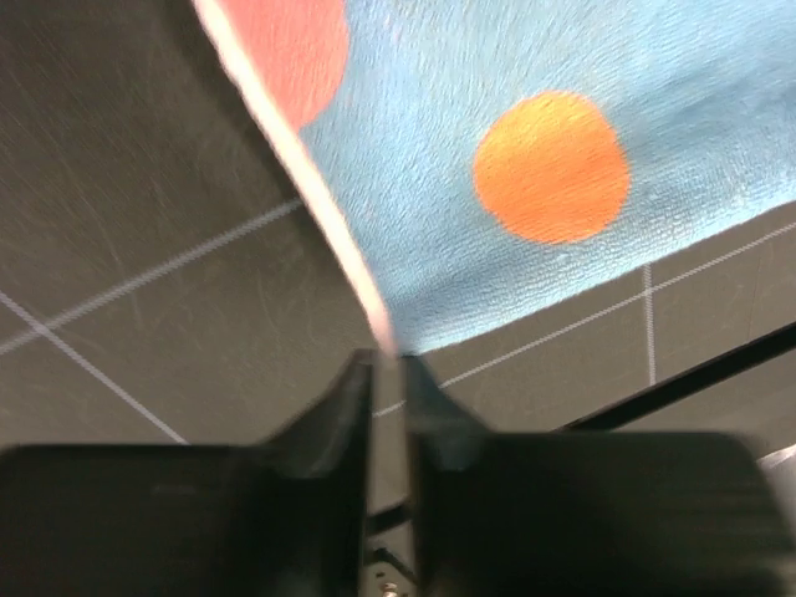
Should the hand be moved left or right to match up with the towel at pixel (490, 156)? Right.
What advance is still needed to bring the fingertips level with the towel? 4 cm.
